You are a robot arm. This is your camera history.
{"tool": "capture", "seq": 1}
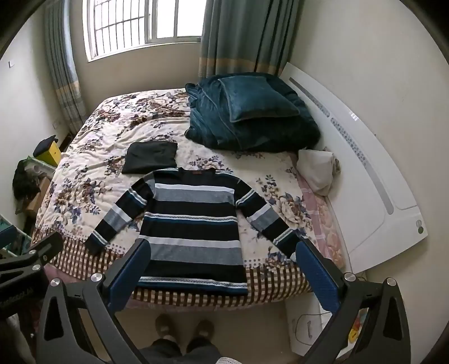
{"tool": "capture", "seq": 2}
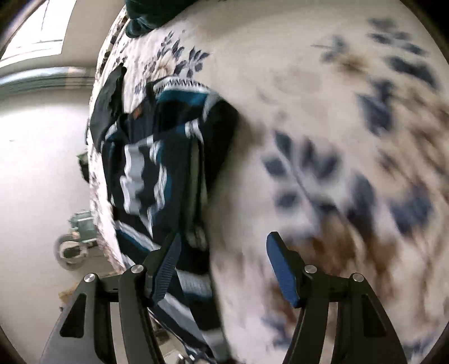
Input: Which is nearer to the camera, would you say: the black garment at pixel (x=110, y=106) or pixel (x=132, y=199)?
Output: Pixel (x=132, y=199)
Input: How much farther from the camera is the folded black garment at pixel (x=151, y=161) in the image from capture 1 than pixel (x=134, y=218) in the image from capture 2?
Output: 48.4 centimetres
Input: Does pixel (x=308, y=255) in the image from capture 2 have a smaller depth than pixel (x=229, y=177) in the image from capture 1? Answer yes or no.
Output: Yes
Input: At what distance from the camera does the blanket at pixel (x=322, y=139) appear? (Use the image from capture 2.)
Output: Around 13.8 centimetres
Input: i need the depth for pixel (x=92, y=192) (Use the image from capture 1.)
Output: Around 73.0 centimetres
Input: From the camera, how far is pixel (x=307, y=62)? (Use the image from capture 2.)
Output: Around 12.4 centimetres
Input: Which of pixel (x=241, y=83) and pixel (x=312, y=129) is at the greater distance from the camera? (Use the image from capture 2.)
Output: Pixel (x=241, y=83)
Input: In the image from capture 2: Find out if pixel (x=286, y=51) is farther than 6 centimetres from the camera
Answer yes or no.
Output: Yes
